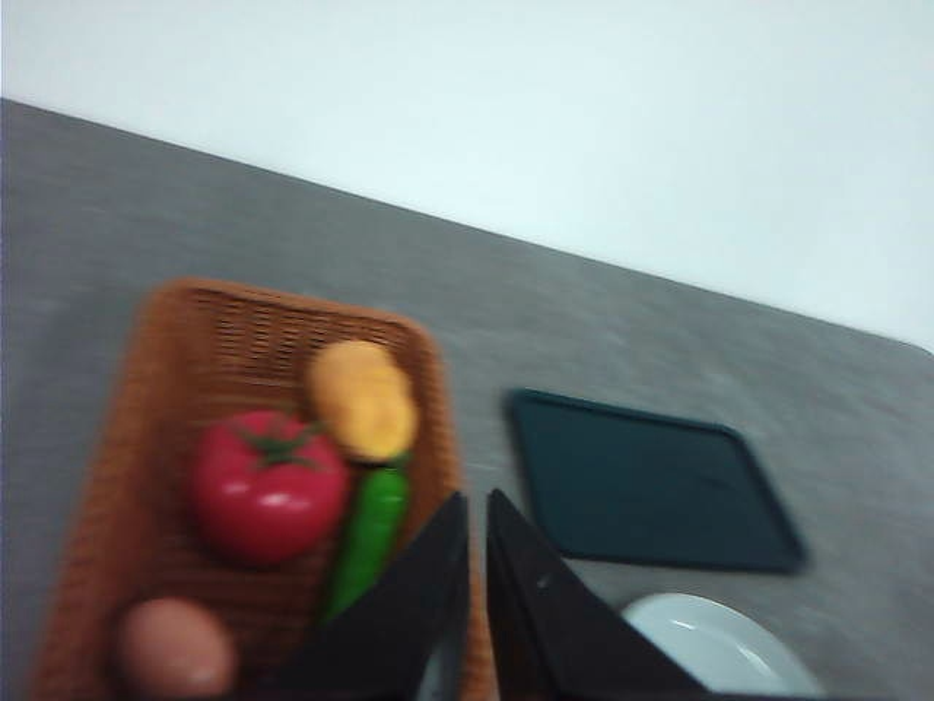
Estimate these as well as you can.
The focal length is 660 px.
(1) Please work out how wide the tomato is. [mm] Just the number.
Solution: 81
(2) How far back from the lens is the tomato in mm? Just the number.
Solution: 339
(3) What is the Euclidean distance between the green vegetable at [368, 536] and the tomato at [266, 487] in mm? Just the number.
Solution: 73
